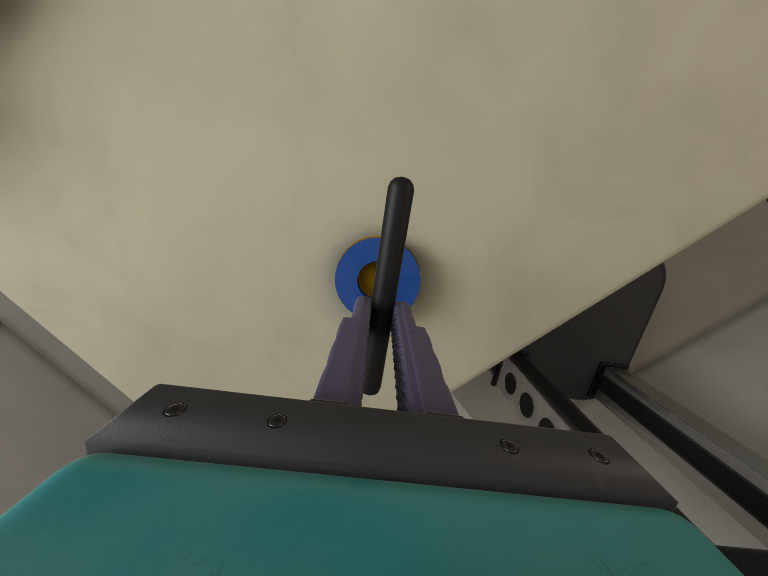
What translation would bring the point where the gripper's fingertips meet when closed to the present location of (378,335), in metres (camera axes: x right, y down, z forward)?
(-0.002, 0.016, -0.006)

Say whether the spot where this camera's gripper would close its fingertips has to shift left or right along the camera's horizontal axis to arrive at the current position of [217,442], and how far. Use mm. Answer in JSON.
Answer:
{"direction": "left", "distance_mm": 34}

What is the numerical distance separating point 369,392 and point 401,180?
0.160 meters

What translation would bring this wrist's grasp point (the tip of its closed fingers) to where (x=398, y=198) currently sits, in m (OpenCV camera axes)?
(0.011, -0.077, -0.033)

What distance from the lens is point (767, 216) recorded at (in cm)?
105.5

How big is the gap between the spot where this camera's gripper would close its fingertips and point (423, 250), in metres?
0.151

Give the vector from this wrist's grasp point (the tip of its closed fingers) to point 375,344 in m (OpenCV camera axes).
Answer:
(-0.004, 0.023, -0.004)

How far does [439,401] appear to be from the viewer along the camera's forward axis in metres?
0.098

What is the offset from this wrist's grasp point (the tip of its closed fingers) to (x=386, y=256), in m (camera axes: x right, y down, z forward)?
(0.004, -0.041, -0.022)

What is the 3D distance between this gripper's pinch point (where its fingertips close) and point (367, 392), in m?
0.066

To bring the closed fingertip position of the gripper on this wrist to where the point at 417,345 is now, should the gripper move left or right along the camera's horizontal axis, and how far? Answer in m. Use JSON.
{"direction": "right", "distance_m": 0.019}

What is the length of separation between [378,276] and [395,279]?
12mm

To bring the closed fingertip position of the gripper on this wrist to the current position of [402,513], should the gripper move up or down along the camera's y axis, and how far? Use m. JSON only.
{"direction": "down", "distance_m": 0.021}

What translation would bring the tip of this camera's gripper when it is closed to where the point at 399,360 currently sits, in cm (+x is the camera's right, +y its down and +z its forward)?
(1.0, 1.9, -6.6)

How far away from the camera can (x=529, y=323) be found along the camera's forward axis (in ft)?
1.187

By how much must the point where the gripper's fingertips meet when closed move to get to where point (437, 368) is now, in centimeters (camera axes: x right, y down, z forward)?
(2.6, 1.6, -8.8)

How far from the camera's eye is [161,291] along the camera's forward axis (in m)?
0.343

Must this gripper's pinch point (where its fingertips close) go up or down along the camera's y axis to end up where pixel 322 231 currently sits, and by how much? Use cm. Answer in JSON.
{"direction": "up", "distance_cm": 8.8}

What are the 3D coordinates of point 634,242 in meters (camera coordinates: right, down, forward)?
(0.310, -0.056, 0.333)
